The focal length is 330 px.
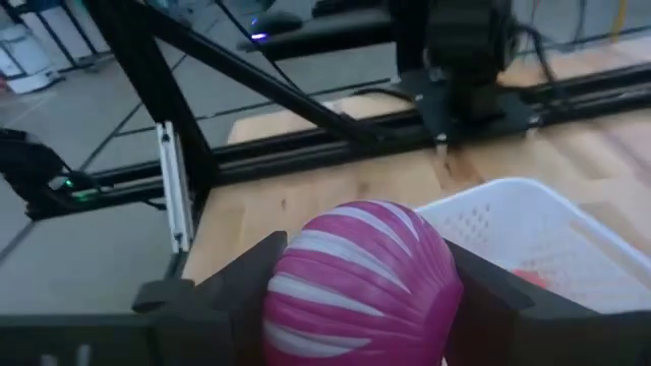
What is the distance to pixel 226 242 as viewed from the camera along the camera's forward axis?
37.0cm

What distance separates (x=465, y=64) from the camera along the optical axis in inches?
14.21

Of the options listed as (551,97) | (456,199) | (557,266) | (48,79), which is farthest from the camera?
(48,79)

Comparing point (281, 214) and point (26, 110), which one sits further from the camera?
point (26, 110)

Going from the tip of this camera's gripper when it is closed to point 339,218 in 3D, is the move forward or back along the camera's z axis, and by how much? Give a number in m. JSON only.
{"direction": "back", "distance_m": 0.027}

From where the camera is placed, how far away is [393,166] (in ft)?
1.34

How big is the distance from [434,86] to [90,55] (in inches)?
204.97

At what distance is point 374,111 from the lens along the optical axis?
506 millimetres

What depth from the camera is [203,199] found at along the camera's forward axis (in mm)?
434

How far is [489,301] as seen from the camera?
2.63 inches

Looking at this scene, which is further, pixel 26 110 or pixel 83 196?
pixel 26 110

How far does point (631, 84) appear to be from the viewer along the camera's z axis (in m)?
0.41

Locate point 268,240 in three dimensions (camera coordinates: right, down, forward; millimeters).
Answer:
(-16, 16, 96)

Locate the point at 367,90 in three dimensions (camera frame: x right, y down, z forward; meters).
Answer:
(0.075, -0.161, 0.564)

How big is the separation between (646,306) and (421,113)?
29.6cm

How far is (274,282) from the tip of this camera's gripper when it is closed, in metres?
0.04

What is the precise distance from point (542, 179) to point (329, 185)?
232 millimetres

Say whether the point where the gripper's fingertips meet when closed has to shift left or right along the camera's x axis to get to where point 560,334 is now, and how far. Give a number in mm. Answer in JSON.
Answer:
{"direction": "right", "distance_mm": 26}

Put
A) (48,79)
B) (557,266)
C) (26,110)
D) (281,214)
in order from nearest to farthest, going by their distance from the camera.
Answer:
(557,266), (281,214), (26,110), (48,79)

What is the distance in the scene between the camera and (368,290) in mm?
69

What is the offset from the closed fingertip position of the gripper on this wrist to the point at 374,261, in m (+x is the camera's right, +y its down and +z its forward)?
(0.001, -0.002, -0.038)

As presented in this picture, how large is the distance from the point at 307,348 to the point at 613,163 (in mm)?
412

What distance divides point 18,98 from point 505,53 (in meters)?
5.49

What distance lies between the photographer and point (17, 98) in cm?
404.8

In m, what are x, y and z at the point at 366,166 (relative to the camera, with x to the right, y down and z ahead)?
(0.054, -0.024, 0.419)

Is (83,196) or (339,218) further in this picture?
(83,196)

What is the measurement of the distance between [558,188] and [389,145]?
0.19 metres
